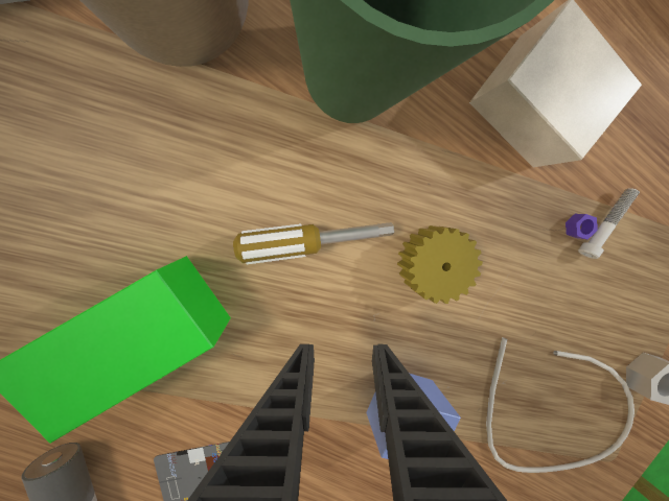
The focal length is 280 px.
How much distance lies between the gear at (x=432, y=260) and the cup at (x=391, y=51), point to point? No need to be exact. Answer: About 12cm
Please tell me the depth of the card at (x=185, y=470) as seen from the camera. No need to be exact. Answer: About 20cm
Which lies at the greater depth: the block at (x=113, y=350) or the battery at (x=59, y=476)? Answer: The battery
